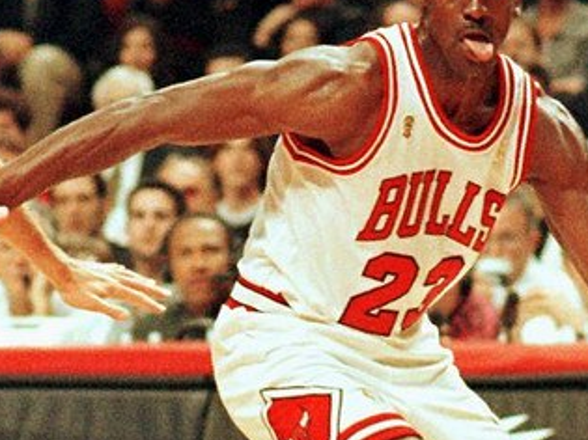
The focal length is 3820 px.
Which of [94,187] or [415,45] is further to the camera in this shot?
[94,187]

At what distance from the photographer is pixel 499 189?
31.6 feet

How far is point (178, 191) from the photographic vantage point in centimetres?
1643

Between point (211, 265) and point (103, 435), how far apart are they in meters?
2.56

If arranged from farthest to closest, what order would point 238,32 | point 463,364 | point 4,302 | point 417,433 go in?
1. point 238,32
2. point 4,302
3. point 463,364
4. point 417,433

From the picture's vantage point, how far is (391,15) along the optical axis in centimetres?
1812

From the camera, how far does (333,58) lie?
30.5 ft

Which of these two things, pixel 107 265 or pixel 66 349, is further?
pixel 66 349

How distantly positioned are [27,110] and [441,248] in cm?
949

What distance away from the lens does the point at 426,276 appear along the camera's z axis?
9504 millimetres

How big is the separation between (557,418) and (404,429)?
2229 mm

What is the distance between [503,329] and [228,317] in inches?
189

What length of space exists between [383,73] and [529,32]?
28.0 ft

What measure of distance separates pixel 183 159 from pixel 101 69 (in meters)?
3.79

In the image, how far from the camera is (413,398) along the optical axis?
9.44 meters

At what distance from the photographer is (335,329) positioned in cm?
938

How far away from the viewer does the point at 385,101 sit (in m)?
9.27

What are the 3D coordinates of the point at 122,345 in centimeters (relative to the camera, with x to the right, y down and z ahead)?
(-55, 40, 1213)

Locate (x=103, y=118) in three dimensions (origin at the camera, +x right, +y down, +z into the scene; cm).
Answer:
(-46, -25, 926)

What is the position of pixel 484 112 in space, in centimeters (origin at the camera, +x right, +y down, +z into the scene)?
(47, -27, 953)

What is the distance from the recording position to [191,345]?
12.0 meters

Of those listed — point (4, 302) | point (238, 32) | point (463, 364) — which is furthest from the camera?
point (238, 32)
